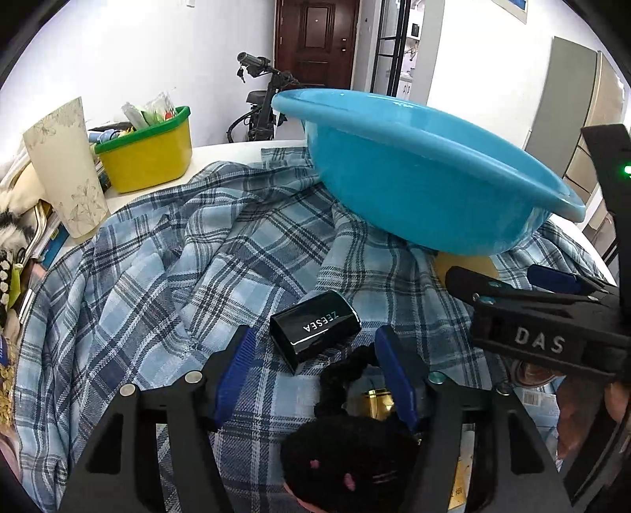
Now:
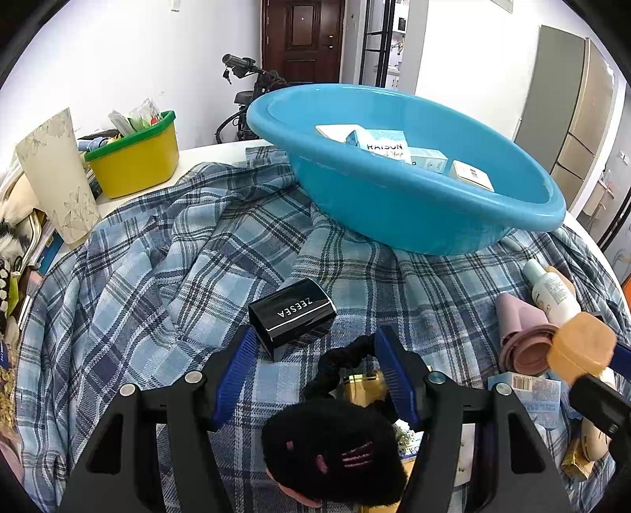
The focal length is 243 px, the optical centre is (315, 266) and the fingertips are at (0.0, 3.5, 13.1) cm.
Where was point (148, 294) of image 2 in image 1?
[160, 299]
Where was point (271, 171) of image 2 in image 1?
[288, 173]
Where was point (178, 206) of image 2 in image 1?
[192, 205]
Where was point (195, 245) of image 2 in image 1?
[210, 247]
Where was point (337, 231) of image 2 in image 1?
[360, 237]
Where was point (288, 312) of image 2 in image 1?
[314, 326]
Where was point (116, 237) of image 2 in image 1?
[125, 234]
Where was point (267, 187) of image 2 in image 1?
[285, 189]
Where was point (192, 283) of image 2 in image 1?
[207, 288]
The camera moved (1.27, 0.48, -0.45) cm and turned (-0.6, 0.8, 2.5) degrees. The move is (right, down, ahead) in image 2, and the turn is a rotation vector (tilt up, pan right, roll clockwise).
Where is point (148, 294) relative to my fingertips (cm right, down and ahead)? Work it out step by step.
In image 1: (160, 299)
Lens distortion: significant, but it mostly cancels in the depth
With the camera's turn undone = (160, 299) rotated by (0.6, -0.8, -2.5) degrees = (157, 304)
Shift in y = 304 - 294 = 10 px
Pixels from centre = 304 - 266 = 38 px
Depth = (focal length * move down - pixels from centre * move ahead) / shift = (243 * 0.48 - 38 * (-0.45)) / 10 = (116.64 - (-17.1)) / 10 = 133.74 / 10 = 13.4 cm
Right of the camera ≈ -11.2 cm
Down from the camera ≈ 1.9 cm
Offset = (right, down, depth) - fingertips = (-11.2, 1.9, 13.4) - (0.0, 3.5, 13.1) = (-11.2, -1.6, 0.3) cm
Between the fingers? no
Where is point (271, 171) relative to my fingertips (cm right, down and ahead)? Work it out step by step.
In image 1: (288, 173)
Lens distortion: small
With the camera's turn undone = (288, 173) rotated by (0.6, -0.8, -2.5) degrees = (280, 171)
Shift in x = 280 - 271 = 9 px, too small to triangulate
Depth ≈ 27.5 cm
Right of the camera ≈ -5.3 cm
Down from the camera ≈ -11.6 cm
Offset = (right, down, depth) - fingertips = (-5.3, -11.6, 27.5) - (0.0, 3.5, 13.1) = (-5.3, -15.1, 14.4) cm
Between the fingers? no
